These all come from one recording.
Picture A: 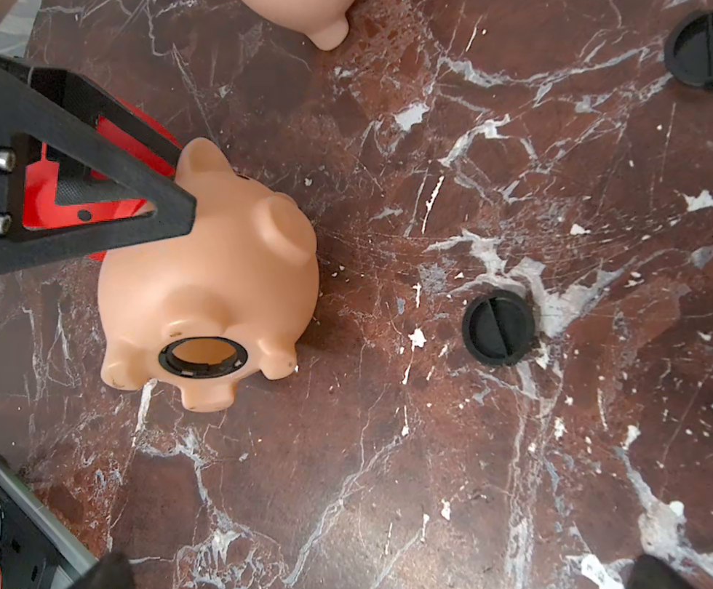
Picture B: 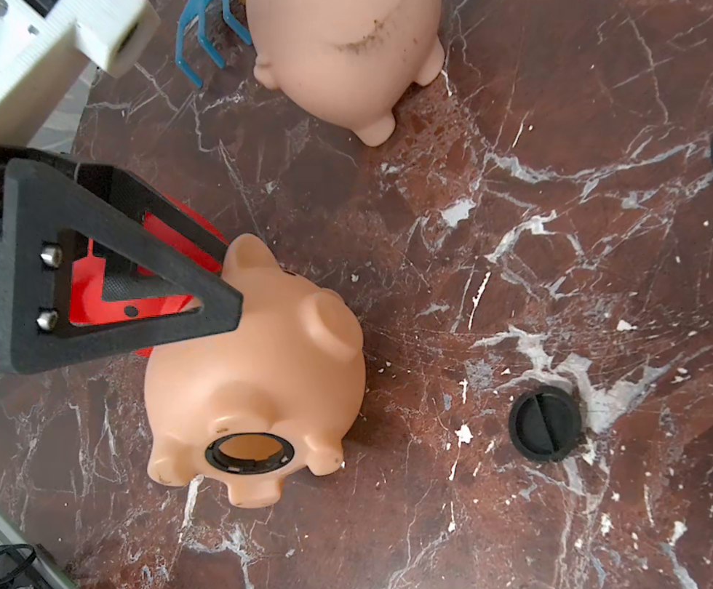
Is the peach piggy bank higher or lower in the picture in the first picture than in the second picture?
higher
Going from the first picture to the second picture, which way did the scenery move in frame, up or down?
down
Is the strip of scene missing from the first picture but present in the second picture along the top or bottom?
top
